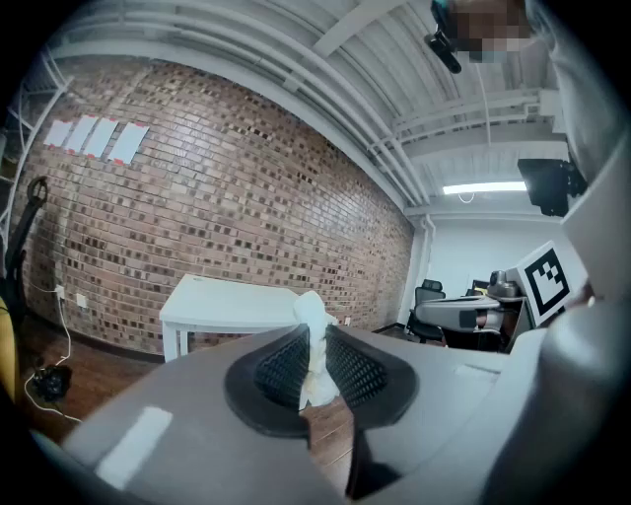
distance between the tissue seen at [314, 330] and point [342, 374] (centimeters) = 3.8
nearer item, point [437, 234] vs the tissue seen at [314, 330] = tissue seen at [314, 330]
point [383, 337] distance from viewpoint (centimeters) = 7.8
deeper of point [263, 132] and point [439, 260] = point [439, 260]
